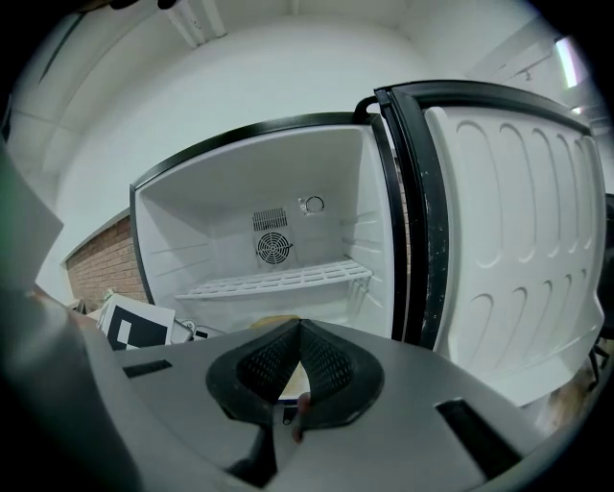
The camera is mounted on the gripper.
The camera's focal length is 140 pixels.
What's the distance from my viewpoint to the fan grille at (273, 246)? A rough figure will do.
37 centimeters.
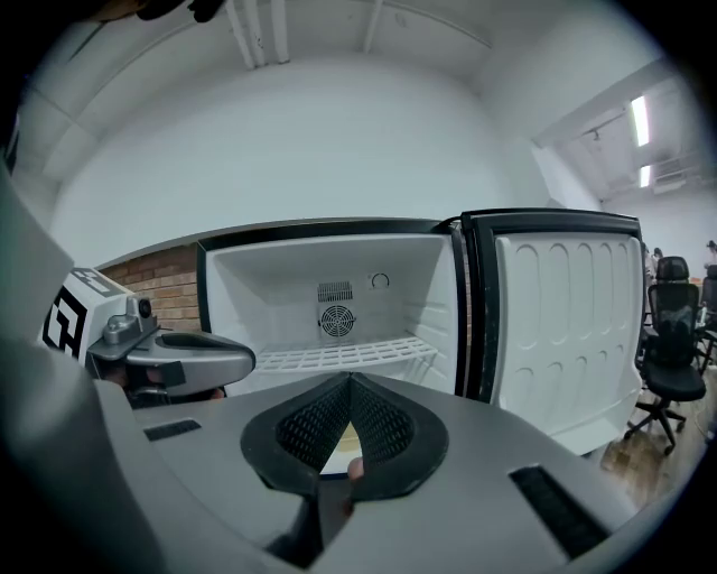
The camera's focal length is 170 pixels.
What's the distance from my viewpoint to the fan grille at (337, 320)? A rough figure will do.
43 centimeters.
